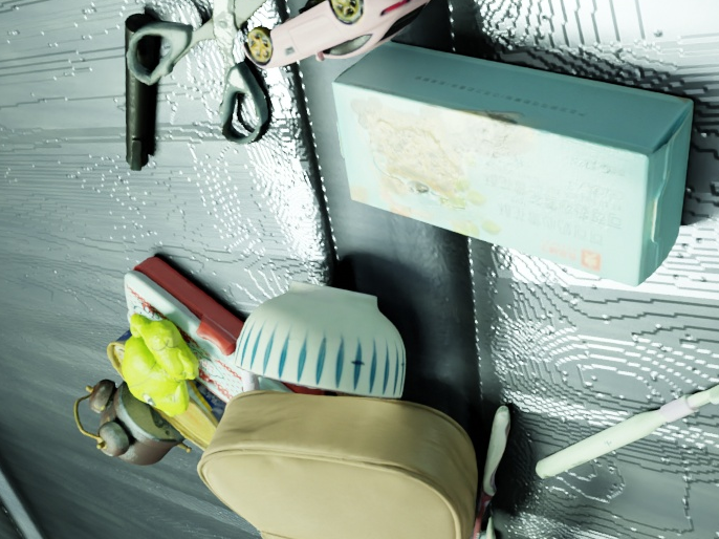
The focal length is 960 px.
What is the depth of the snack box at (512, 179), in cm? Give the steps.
Endpoints: (337, 127), (685, 195)
True size ≈ 17.6 cm
Size in the image = √((685 − 337)² + (195 − 127)²) = 355 px
Depth = focal length × true size ÷ size in the image = 960 × 17.6 ÷ 355 = 47.6 cm
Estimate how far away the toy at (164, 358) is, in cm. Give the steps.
Endpoints: (160, 318), (161, 412)
True size ≈ 8.0 cm
Size in the image = √((161 − 160)² + (412 − 318)²) = 94 px
Depth = focal length × true size ÷ size in the image = 960 × 8.0 ÷ 94 = 81.7 cm
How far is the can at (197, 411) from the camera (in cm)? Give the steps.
Endpoints: (112, 341), (212, 439)
True size ≈ 12.9 cm
Size in the image = √((212 − 112)² + (439 − 341)²) = 140 px
Depth = focal length × true size ÷ size in the image = 960 × 12.9 ÷ 140 = 88.5 cm
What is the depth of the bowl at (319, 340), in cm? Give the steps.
Endpoints: (236, 340), (406, 369)
True size ≈ 11.6 cm
Size in the image = √((406 − 236)² + (369 − 340)²) = 172 px
Depth = focal length × true size ÷ size in the image = 960 × 11.6 ÷ 172 = 64.7 cm
